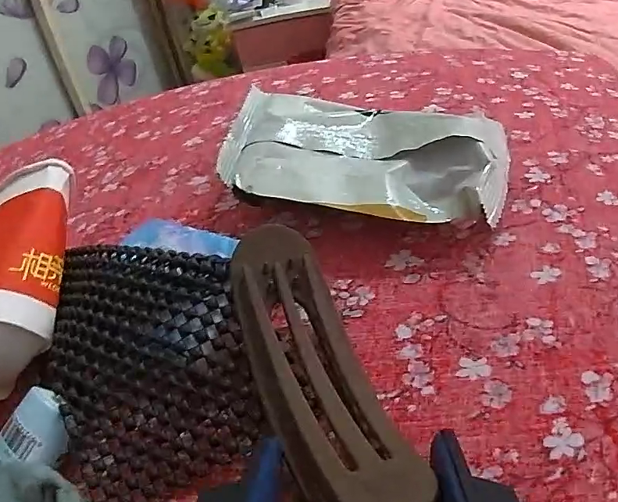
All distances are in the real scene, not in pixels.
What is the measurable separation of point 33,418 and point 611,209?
224 mm

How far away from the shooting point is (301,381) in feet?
0.392

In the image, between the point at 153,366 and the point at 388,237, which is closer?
the point at 153,366

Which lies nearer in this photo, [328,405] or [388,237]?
[328,405]

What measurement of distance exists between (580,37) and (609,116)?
1.097 meters

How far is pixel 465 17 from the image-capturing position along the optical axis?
1223mm

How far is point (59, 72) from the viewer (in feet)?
4.435

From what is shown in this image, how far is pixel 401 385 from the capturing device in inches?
5.28

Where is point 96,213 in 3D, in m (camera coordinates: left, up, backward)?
(0.117, 0.024, -0.248)

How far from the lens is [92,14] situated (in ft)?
4.838

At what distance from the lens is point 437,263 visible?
16.8 cm

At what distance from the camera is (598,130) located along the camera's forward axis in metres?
0.220

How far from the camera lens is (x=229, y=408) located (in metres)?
0.128

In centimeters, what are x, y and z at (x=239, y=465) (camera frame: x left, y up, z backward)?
(2.0, -5.8, -12.2)

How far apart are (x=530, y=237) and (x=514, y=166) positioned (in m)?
0.050

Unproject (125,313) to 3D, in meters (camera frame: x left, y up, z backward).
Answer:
(0.059, -0.018, -0.146)

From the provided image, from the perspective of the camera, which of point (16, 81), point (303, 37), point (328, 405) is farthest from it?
point (303, 37)

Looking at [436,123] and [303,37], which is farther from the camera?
[303,37]

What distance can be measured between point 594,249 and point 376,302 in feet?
0.279

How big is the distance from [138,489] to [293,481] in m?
0.046

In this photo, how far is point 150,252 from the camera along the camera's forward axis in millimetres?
159

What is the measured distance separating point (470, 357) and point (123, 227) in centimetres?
17.6

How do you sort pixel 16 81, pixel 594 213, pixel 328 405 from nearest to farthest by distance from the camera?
pixel 328 405
pixel 594 213
pixel 16 81
